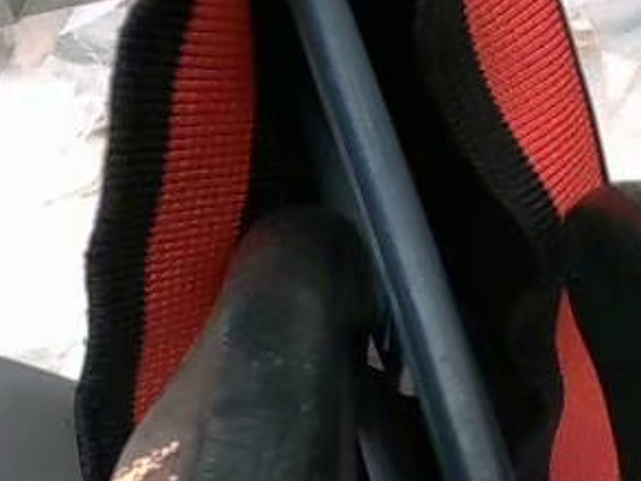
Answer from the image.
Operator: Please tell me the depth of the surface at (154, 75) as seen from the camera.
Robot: 8.8 centimeters
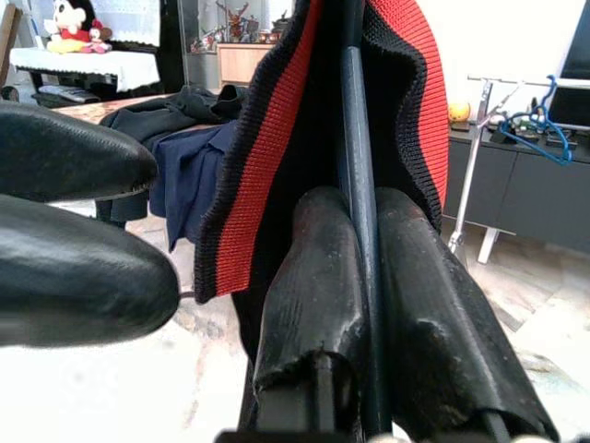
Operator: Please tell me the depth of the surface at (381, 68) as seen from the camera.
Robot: 9.6 centimeters
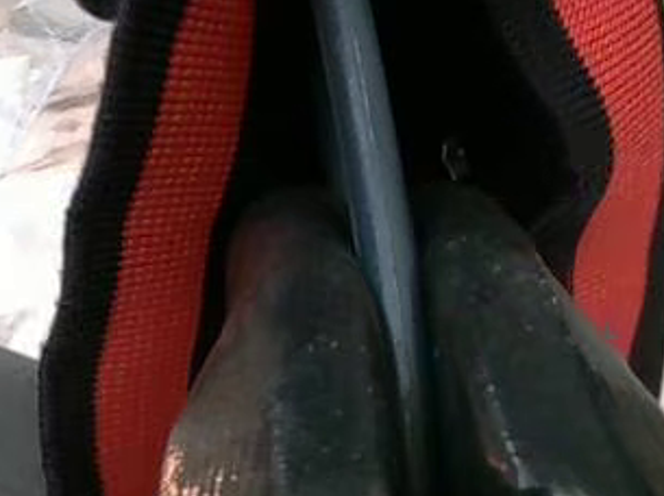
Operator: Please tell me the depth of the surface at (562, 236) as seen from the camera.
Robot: 10.1 centimeters
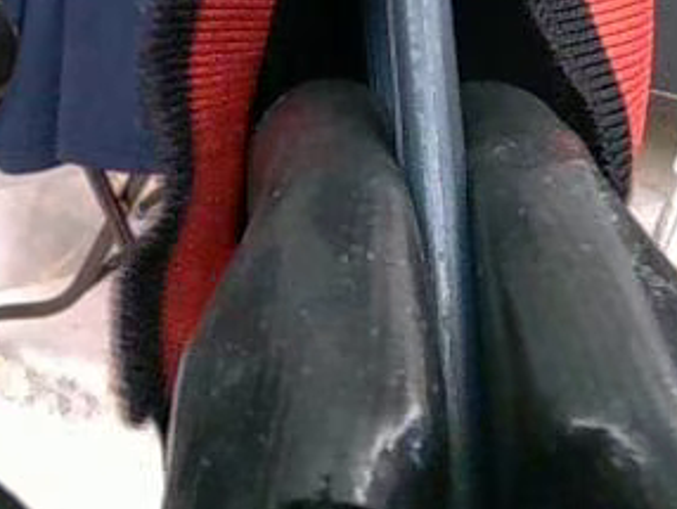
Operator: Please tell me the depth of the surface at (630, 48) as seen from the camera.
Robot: 10.4 centimeters
